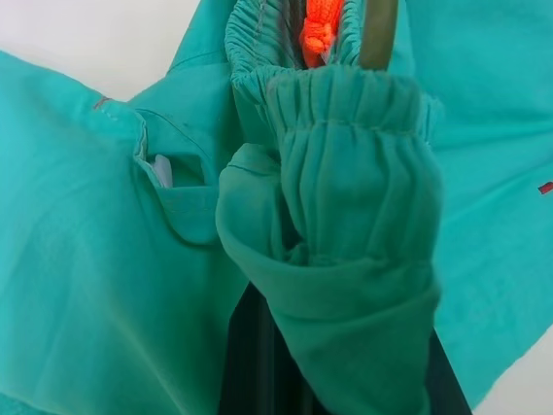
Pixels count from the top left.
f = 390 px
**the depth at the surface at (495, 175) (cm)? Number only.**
15.4

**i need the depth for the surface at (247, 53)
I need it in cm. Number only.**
11.9

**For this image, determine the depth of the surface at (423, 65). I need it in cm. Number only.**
15.2

